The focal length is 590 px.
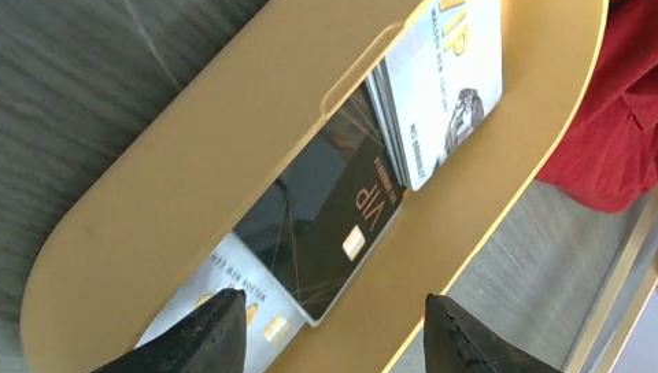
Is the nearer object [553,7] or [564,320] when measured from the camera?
[553,7]

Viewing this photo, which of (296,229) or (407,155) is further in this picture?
(407,155)

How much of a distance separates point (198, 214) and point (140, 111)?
0.038 metres

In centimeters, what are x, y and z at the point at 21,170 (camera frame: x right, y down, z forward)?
(-6.2, -0.3, 12.0)

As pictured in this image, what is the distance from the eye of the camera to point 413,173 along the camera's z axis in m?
0.191

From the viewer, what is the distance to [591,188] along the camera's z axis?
33.2 cm

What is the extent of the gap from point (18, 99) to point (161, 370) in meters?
0.062

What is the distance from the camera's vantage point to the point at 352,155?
0.556 feet

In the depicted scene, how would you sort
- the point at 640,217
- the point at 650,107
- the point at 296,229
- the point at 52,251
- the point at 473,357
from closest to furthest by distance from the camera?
the point at 473,357 < the point at 52,251 < the point at 296,229 < the point at 650,107 < the point at 640,217

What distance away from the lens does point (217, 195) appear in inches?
4.33

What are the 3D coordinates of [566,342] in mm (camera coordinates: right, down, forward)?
(248, 162, 600)

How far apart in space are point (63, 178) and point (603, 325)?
0.621m

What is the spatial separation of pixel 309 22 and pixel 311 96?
0.063 feet

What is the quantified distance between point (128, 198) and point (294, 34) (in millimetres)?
47

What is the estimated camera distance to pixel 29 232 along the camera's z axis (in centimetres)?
12.6

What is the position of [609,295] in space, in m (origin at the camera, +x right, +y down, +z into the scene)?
(0.295, 0.114, 0.607)

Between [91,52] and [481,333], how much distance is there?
9.4 centimetres

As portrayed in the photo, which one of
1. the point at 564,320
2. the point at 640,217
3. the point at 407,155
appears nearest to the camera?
the point at 407,155

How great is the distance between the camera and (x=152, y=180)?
0.117 metres

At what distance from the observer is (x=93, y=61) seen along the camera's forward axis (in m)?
0.122

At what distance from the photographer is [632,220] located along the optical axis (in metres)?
0.567

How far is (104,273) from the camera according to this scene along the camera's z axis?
0.111m

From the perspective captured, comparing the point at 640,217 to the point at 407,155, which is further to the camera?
the point at 640,217
